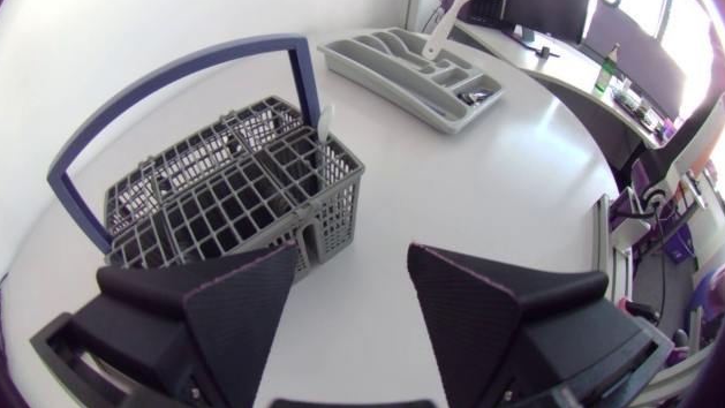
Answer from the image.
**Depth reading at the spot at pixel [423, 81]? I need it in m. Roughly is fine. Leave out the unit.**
0.46

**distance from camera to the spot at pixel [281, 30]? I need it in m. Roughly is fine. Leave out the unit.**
0.62

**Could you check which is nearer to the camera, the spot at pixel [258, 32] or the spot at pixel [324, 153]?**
spot at pixel [324, 153]

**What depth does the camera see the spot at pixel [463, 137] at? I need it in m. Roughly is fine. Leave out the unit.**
0.42

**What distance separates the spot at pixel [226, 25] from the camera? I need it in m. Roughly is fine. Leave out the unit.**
0.47

